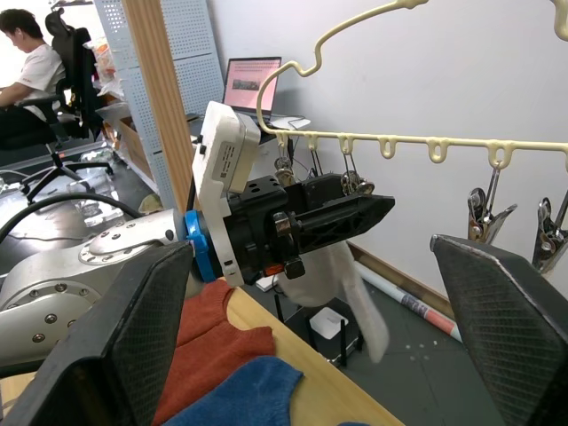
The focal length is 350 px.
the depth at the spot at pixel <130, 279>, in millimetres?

75mm.

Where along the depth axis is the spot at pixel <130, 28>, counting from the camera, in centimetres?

46.1cm.

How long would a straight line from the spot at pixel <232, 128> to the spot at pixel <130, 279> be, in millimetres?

124mm.

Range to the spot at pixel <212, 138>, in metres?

0.186m.

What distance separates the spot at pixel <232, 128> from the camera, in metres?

0.185m.

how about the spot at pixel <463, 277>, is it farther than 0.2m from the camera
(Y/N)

N.

